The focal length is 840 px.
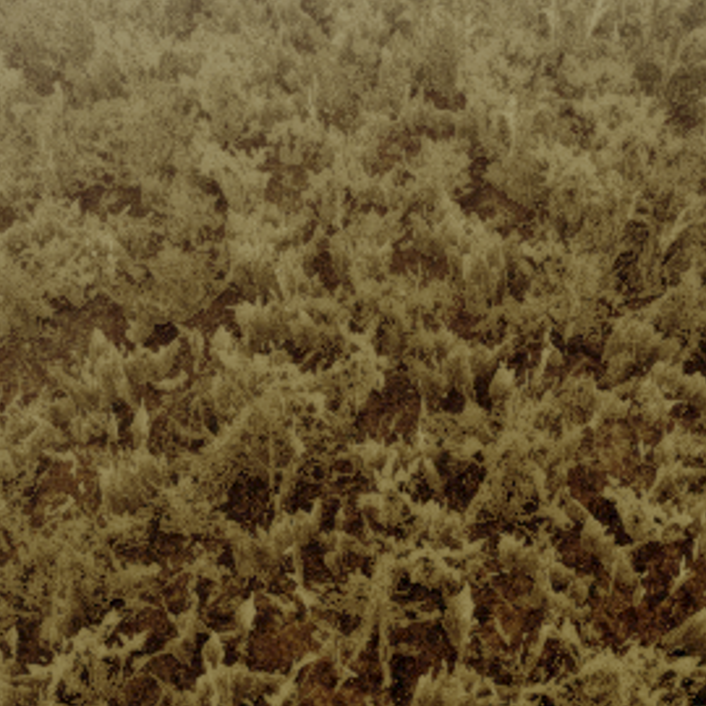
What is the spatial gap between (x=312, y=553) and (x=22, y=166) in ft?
10.5

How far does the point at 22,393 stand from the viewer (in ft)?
15.7

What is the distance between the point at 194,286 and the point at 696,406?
9.32 ft

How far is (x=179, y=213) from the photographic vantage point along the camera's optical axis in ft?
16.6

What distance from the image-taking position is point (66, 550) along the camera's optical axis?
12.1ft

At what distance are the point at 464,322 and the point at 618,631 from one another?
6.00ft

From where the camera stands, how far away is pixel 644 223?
15.9 feet

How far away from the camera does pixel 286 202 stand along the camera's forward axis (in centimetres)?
547

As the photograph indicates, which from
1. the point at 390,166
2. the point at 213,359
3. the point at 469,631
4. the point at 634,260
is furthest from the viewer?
the point at 390,166

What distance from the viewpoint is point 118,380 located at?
15.3 ft

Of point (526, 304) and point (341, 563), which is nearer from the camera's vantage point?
point (341, 563)

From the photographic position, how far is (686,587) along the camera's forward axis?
4014mm

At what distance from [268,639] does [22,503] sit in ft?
4.37

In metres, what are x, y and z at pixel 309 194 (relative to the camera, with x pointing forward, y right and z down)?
(5.15, -0.25, -1.00)

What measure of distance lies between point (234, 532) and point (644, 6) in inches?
184

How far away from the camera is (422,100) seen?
5.84 m

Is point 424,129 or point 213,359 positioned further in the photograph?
point 424,129

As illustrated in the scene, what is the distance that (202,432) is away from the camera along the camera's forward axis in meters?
4.28

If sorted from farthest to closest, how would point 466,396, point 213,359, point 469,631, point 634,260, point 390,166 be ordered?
point 390,166
point 634,260
point 213,359
point 466,396
point 469,631

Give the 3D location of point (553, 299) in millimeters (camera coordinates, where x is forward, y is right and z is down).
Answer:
(4621, 1132, -313)

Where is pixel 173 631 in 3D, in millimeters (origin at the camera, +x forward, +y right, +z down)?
(4056, -729, 1141)

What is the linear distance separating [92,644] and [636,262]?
3.47 meters

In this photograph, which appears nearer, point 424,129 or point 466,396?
point 466,396
